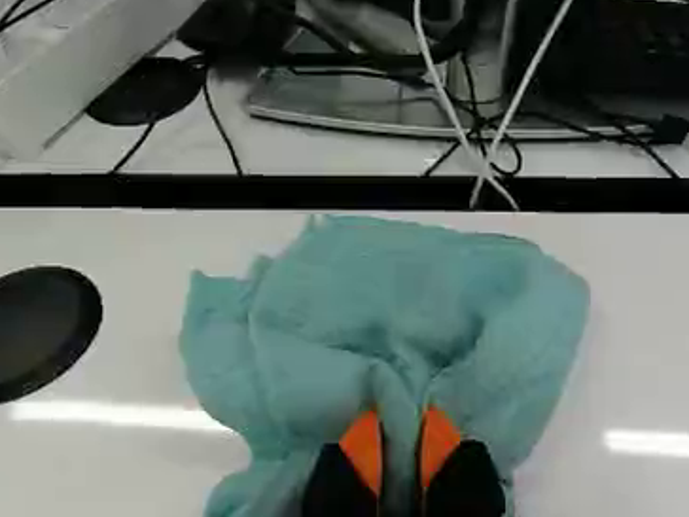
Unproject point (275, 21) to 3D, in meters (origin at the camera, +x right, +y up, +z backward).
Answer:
(-0.053, 0.186, -0.421)

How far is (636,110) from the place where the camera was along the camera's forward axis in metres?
0.318

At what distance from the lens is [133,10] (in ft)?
1.364

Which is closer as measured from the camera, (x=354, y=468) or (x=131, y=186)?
(x=354, y=468)

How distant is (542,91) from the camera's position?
33.0 cm

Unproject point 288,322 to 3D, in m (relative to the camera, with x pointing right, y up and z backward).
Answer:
(-0.026, -0.031, -0.215)

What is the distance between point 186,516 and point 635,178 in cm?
32.5

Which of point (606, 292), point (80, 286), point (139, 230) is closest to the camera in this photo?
point (606, 292)

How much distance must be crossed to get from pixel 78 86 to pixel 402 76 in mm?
237

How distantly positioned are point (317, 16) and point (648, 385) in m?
0.392

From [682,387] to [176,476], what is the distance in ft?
0.822

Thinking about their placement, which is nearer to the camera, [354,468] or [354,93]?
[354,468]

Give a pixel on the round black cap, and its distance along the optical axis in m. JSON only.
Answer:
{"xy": [17, 336], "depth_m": 0.267}

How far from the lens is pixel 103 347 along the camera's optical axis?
0.844 ft

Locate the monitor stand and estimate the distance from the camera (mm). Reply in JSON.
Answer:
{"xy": [366, 105], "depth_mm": 352}

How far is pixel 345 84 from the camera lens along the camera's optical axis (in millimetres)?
369

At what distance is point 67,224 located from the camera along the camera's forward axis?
1.062ft

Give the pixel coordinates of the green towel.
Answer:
[404,298]

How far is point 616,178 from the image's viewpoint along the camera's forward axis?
0.956 feet

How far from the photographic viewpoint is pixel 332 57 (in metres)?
0.345
